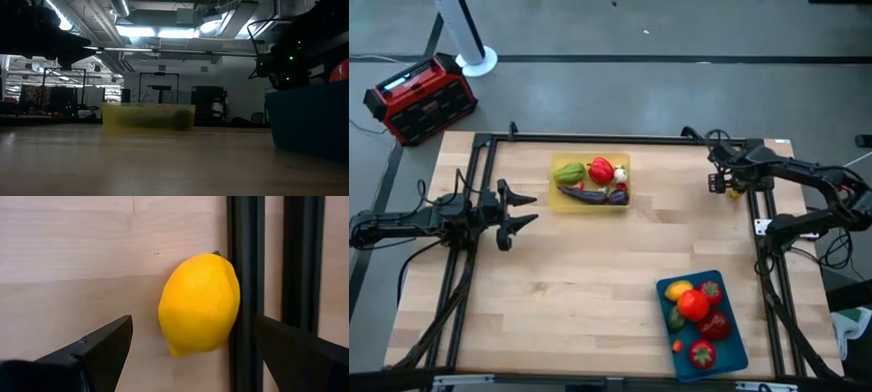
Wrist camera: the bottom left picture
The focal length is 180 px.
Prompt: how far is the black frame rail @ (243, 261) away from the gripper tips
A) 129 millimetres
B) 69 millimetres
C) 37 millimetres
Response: B)

